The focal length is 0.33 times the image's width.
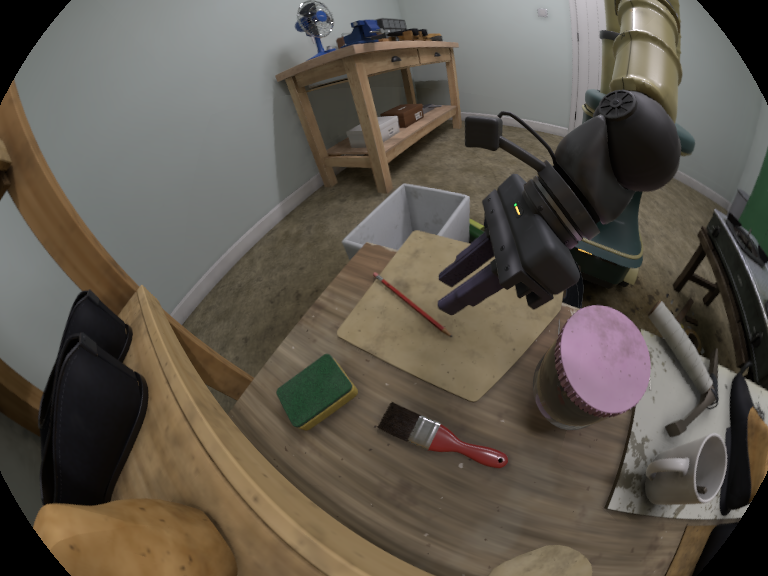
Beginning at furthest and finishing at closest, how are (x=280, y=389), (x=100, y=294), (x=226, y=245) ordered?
1. (x=226, y=245)
2. (x=280, y=389)
3. (x=100, y=294)

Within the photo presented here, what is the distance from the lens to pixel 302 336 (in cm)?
39.6

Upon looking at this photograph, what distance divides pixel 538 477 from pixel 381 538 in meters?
0.193

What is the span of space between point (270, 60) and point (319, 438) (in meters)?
1.802

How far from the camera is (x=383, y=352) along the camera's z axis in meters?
0.347

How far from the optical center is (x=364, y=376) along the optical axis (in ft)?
1.096

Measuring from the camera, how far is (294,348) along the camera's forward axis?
15.13 inches

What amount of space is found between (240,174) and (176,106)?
567mm

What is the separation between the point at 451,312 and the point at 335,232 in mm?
1161

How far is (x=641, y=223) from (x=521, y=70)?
1.747 metres

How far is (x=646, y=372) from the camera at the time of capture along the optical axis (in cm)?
15.2

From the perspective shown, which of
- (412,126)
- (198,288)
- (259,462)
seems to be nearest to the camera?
(259,462)

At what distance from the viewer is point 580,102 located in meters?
1.402

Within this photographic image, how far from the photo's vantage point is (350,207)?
4.753 feet

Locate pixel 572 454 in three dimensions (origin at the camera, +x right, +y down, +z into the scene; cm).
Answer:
(22.6, 20.0, 20.2)

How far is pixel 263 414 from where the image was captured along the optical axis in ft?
1.047

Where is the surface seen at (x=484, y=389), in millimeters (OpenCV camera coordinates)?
(124, 126, 284)

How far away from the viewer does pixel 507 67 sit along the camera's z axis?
1562mm

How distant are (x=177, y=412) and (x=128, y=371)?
56mm

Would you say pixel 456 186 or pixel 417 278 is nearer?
pixel 417 278

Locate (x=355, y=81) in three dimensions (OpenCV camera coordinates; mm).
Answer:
(-138, -999, 954)

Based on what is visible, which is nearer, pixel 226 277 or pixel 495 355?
pixel 495 355

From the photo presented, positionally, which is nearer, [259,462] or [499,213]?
[259,462]
